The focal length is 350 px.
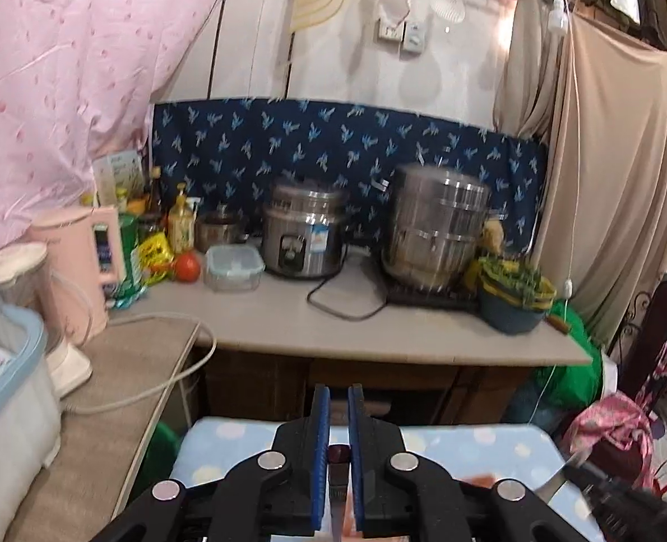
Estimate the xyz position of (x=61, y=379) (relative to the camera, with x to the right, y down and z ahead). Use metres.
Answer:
(-0.447, 0.164, 0.413)

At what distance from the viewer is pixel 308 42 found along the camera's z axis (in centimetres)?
105.9

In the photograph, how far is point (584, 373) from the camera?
909mm

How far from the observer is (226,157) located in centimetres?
112.1

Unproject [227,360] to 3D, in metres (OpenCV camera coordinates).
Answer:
(-0.276, 0.227, 0.842)

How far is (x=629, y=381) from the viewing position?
1.021 m

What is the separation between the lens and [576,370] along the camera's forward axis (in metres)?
0.906

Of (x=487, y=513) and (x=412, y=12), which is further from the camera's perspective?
(x=412, y=12)

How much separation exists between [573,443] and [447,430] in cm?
72.5

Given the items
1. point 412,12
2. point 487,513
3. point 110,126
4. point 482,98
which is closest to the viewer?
point 487,513

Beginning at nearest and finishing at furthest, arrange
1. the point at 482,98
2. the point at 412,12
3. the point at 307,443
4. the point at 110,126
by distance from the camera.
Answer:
the point at 307,443 < the point at 110,126 < the point at 412,12 < the point at 482,98

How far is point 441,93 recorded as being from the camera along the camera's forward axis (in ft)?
3.805

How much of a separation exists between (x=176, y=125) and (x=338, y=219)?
68.6 centimetres

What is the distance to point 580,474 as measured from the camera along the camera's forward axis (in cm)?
19.3

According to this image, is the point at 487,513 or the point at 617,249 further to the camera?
the point at 617,249

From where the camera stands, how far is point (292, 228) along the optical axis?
0.920 meters

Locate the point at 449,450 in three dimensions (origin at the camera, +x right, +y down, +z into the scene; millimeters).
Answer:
(200, 306, 511)

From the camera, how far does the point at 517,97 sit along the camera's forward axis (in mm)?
1080

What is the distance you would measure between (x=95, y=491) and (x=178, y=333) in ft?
1.235

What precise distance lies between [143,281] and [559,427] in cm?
149.1

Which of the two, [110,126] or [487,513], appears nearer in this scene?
[487,513]

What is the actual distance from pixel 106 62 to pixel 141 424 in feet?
2.986

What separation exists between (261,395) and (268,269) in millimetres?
372
